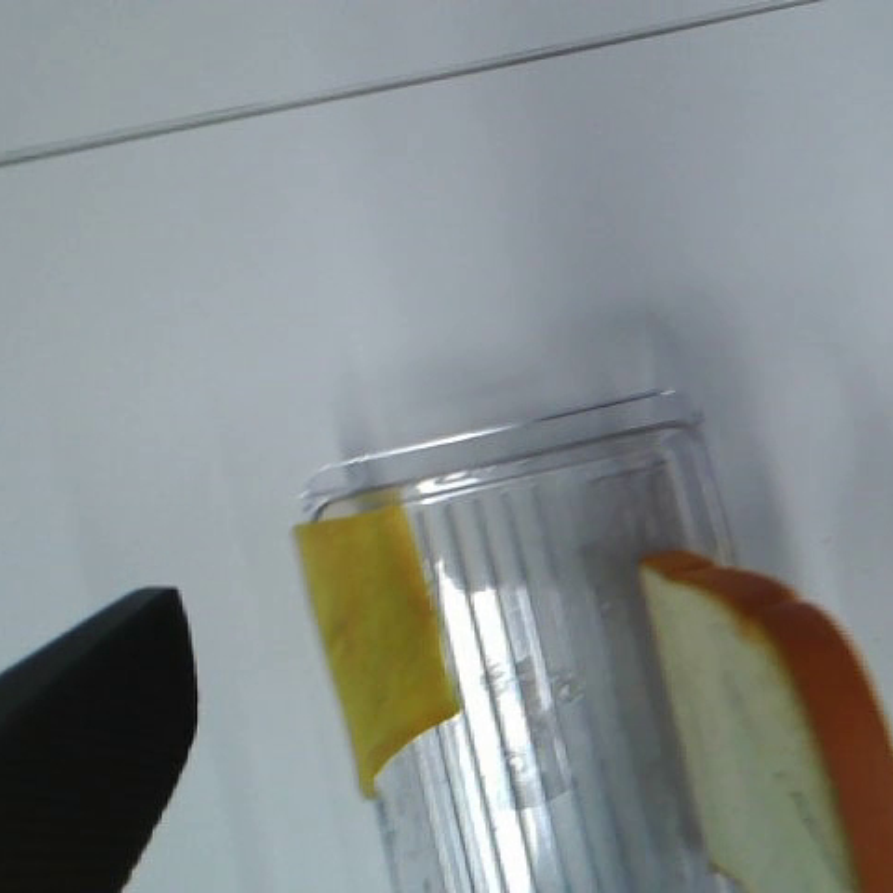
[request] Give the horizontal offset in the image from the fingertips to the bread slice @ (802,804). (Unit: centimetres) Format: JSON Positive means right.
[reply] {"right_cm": 6.0}
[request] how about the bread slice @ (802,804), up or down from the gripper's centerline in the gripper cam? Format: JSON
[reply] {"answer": "down"}
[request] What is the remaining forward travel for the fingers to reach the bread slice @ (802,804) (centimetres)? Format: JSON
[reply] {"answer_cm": 6.7}
